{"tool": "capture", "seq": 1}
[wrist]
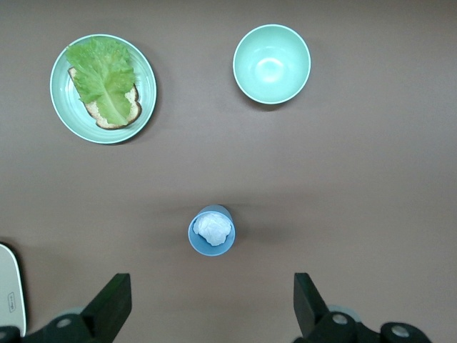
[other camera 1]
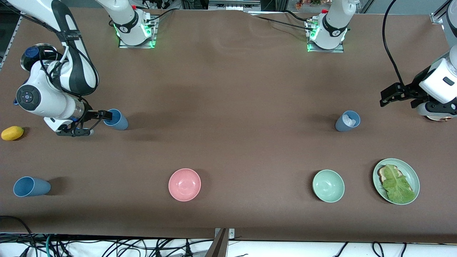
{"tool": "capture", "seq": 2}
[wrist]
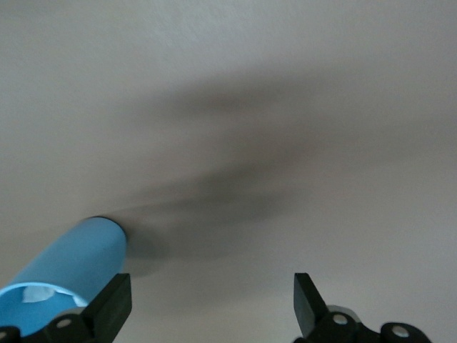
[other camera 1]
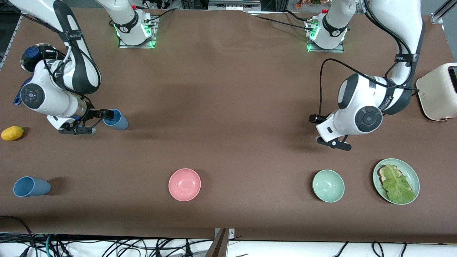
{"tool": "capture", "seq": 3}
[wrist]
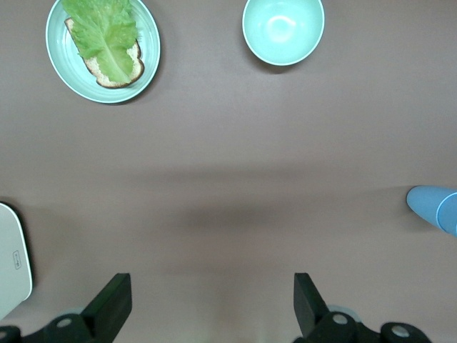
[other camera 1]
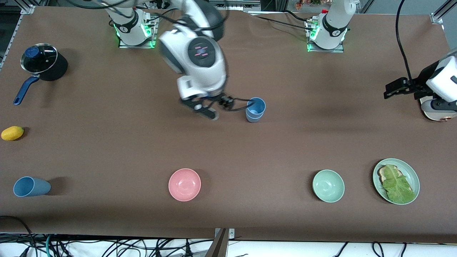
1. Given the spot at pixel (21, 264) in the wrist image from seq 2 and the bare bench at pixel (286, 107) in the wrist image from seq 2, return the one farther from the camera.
The spot at pixel (21, 264) in the wrist image from seq 2
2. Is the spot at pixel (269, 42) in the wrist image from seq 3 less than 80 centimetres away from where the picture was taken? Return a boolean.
True
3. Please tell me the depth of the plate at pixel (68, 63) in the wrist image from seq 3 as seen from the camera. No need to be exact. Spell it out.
Fifty centimetres
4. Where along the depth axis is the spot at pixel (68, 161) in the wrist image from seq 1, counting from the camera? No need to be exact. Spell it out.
Fifty-five centimetres
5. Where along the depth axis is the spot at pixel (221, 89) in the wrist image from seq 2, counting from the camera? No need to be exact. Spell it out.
Twenty-four centimetres
